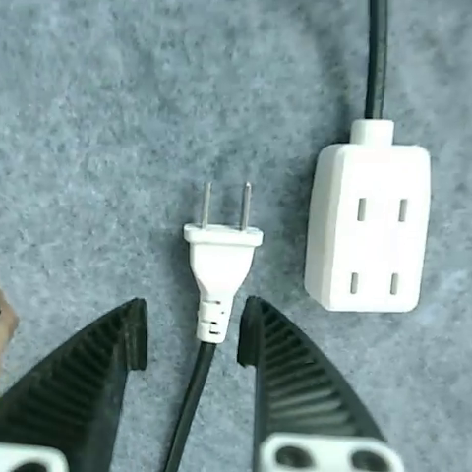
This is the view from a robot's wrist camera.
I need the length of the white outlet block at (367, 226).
roughly 60 mm
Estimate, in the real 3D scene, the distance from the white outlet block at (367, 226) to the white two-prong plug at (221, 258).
roughly 47 mm
